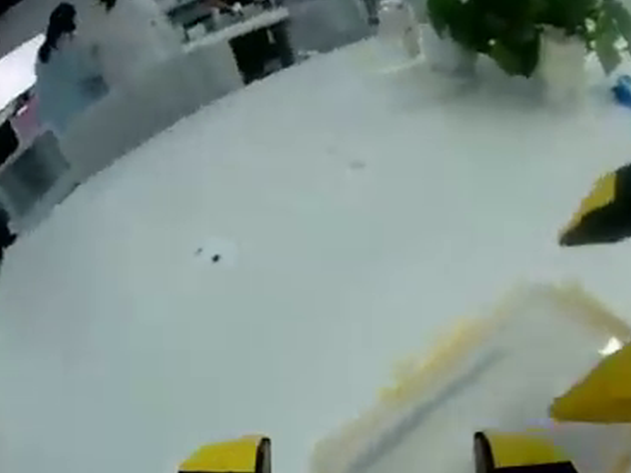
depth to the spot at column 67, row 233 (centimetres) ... 61.4
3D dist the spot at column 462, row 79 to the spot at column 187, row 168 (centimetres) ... 52.7
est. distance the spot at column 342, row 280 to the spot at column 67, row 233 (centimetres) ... 60.8
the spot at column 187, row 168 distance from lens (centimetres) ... 61.1
